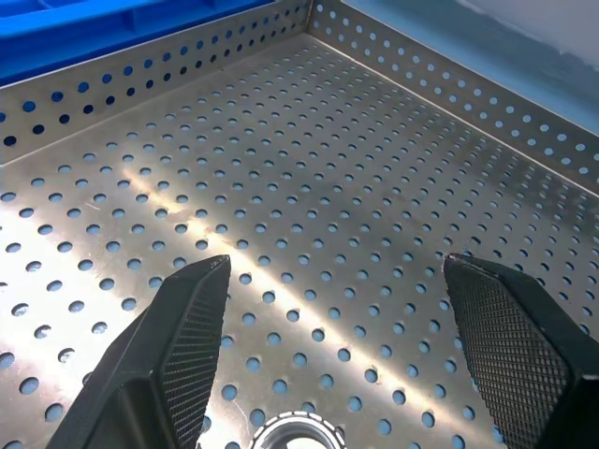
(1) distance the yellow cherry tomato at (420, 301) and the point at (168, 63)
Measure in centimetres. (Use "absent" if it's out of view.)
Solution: absent
(2) Which lies at a shorter distance from the camera: the point at (255, 197) or the point at (45, 244)?
Solution: The point at (45, 244).
(3) what depth is the point at (362, 435) at
Measure in centimetres.
Solution: 16.8 centimeters.
(4) Could you estimate how far the perforated floor at (309, 215) is from the camera in centimetres? (Use "absent" if it's out of view.)
Solution: 25.1 centimeters.
